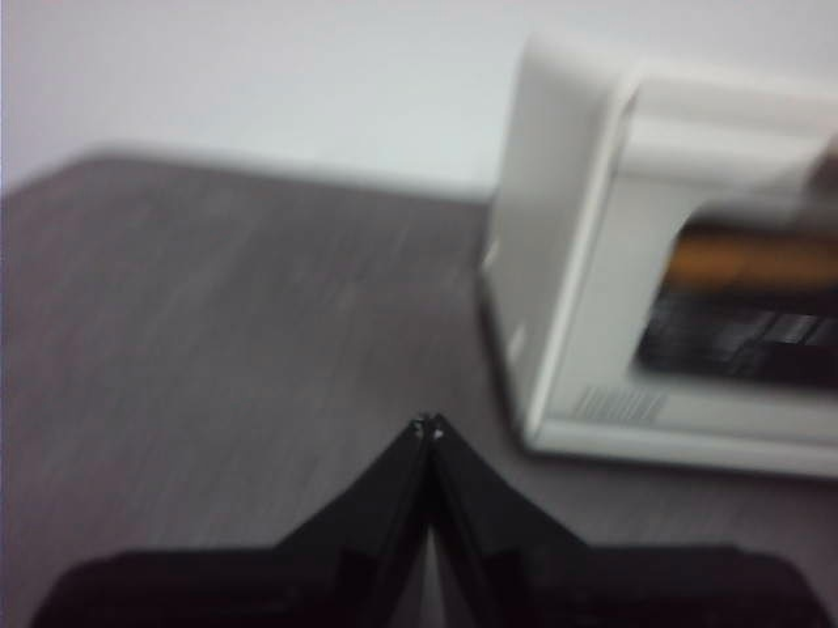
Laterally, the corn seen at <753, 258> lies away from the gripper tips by 12.7cm right.
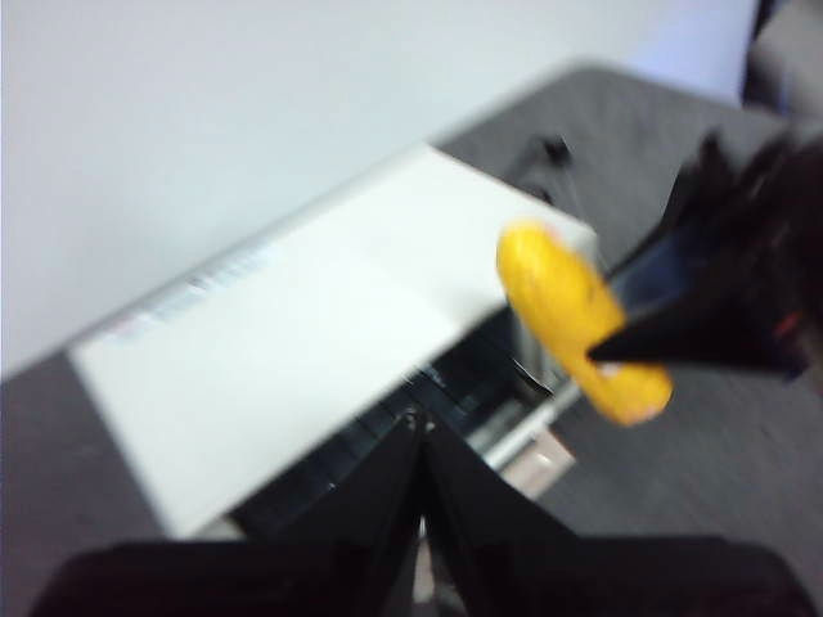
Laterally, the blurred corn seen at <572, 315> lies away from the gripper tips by 7.3cm right.
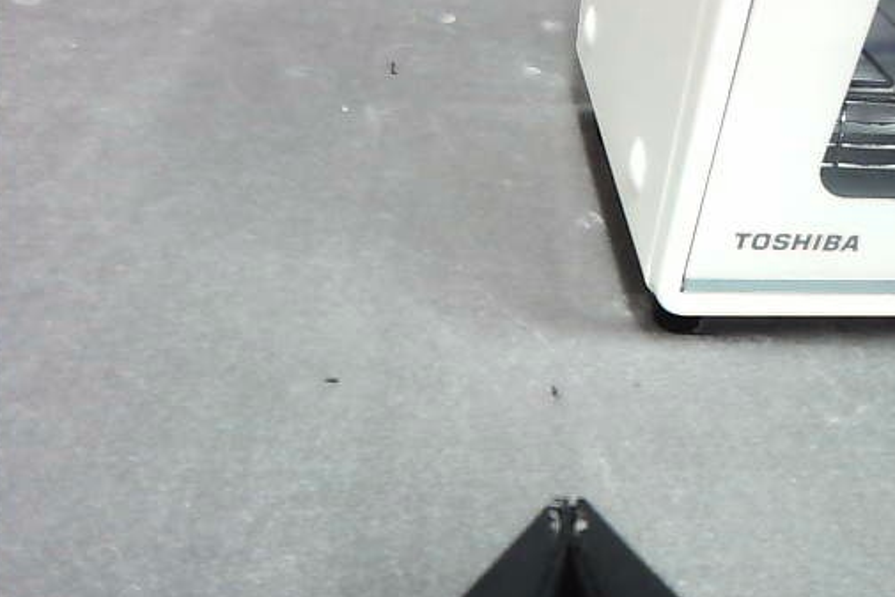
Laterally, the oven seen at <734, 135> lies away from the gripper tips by 4.4cm right.
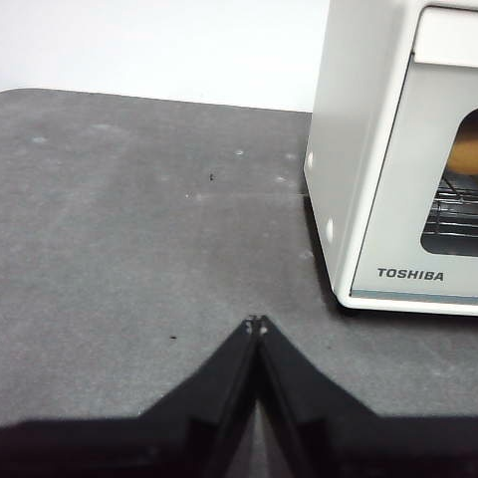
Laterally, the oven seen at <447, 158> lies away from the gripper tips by 9.4cm right.
